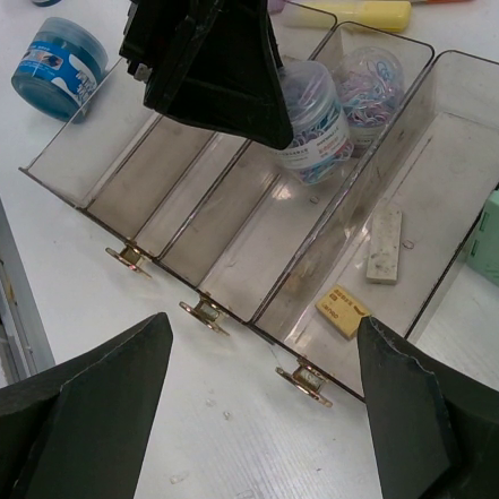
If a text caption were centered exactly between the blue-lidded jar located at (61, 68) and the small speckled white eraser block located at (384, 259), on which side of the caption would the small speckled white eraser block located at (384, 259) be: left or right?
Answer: right
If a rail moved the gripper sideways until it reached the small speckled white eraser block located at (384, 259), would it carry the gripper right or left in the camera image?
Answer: right
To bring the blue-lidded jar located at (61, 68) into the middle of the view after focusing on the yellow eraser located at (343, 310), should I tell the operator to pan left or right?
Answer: left
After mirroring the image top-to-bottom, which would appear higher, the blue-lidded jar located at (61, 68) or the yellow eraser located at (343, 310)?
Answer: the yellow eraser
